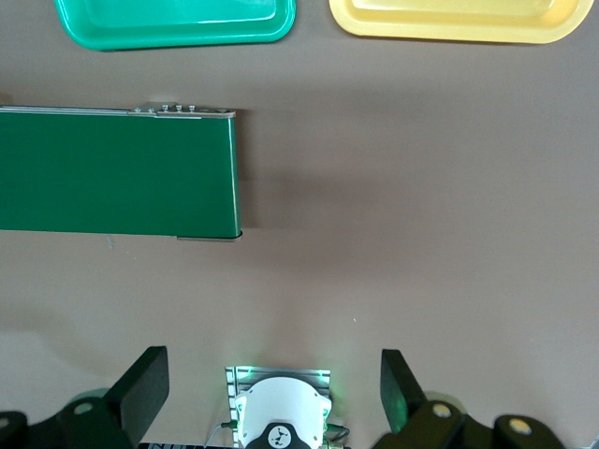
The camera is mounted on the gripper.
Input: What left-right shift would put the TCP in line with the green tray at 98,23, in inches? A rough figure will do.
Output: left: 9 in
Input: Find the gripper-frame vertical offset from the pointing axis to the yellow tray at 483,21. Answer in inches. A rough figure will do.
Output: up: 10 in
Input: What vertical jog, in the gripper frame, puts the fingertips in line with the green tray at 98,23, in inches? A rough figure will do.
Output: up: 10 in
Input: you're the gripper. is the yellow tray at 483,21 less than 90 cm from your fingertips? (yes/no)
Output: yes
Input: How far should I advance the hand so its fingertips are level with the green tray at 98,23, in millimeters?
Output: approximately 275 mm
